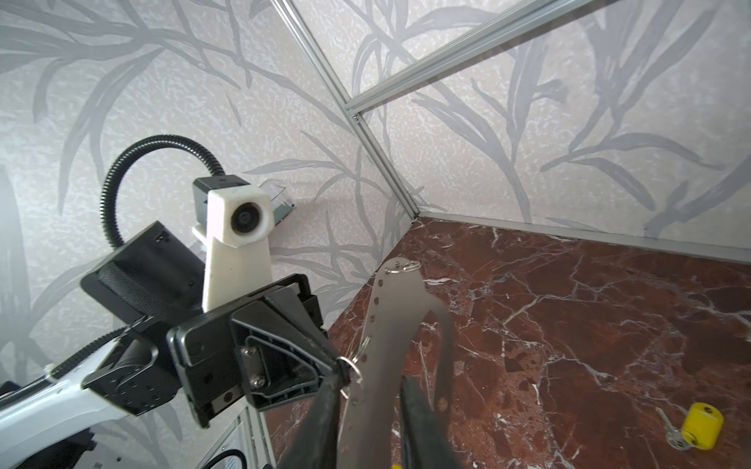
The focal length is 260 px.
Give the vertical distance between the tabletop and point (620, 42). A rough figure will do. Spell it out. Three hundred millimetres
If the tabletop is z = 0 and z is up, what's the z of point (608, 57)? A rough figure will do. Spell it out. Two hundred eighty-eight millimetres
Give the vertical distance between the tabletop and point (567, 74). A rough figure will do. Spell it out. Two hundred eighty-three millimetres
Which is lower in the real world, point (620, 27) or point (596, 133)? Point (596, 133)
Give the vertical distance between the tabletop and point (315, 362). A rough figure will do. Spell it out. Three hundred eighty-one millimetres
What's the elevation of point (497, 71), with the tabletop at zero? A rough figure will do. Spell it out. Three hundred twenty-two millimetres
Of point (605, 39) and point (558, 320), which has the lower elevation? Point (558, 320)
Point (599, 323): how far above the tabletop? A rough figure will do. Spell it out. Zero millimetres
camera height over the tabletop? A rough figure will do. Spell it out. Four hundred seventy-four millimetres
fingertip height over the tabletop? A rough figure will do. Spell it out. Three hundred ninety-seven millimetres
